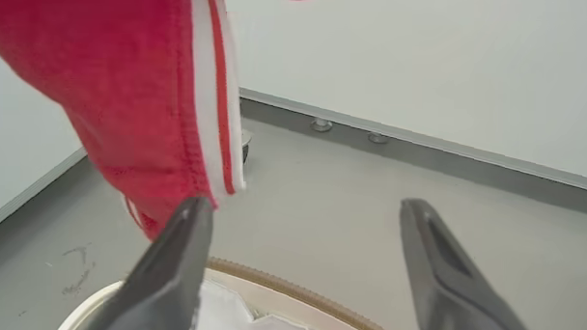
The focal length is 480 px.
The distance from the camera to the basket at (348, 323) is 41 centimetres.
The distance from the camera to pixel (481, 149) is 70 centimetres.
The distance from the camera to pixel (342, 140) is 85 centimetres.
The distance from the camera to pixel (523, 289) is 60 centimetres.
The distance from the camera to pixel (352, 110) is 76 centimetres.
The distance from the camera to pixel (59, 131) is 67 centimetres.
